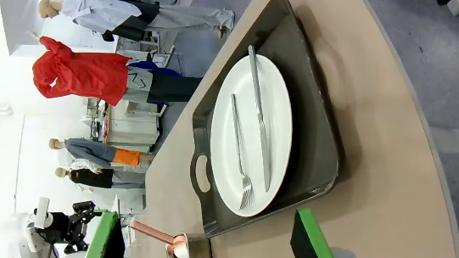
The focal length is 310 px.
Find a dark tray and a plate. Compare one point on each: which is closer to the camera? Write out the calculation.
Dark tray: pixel (314, 136), depth ≈ 37.2 cm
Plate: pixel (280, 123), depth ≈ 41.6 cm
Compare the depths: 37.2 < 41.6
Closer to the camera: dark tray
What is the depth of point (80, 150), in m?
3.850
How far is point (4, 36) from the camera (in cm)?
342.7
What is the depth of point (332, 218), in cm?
33.5
